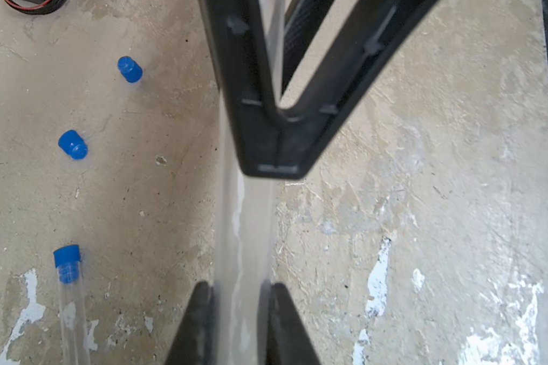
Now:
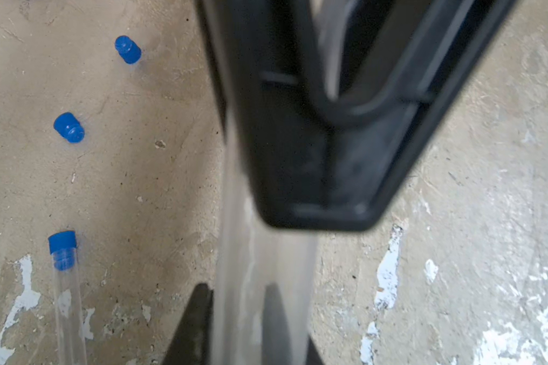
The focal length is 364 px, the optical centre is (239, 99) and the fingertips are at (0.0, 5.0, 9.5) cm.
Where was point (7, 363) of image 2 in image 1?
out of view
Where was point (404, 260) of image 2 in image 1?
[393, 270]
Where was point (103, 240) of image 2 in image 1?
[107, 254]
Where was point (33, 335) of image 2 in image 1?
[38, 347]
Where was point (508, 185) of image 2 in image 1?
[488, 198]
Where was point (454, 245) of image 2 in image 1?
[439, 255]
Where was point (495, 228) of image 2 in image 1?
[477, 238]
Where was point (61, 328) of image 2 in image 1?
[66, 340]
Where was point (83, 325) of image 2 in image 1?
[88, 336]
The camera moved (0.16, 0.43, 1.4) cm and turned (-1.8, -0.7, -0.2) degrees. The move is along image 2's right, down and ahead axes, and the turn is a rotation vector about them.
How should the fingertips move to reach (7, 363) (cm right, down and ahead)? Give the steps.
In image 1: out of view, so can't triangulate
Estimated depth ≈ 22.7 cm
Right of the camera ≈ -14.5 cm
Down from the camera ≈ 15.4 cm
From the fingertips = (right, down, depth) − fingertips = (-14.5, 15.4, 22.7) − (0.0, 5.0, 9.5) = (-14.5, 10.4, 13.2) cm
Between the fingers? no
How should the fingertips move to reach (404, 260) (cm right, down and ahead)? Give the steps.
In image 1: (393, 270)
Lens distortion: small
Without the rotation = (393, 270) rotated by (1.8, 0.7, 0.2) degrees = (395, 258)
Parallax in x = 395 − 404 = -9 px, too small to triangulate
Estimated depth ≈ 19.7 cm
Right of the camera ≈ 8.9 cm
Down from the camera ≈ 8.2 cm
From the fingertips = (right, down, depth) − fingertips = (8.9, 8.2, 19.7) − (0.0, 5.0, 9.5) = (8.9, 3.2, 10.2) cm
Between the fingers? no
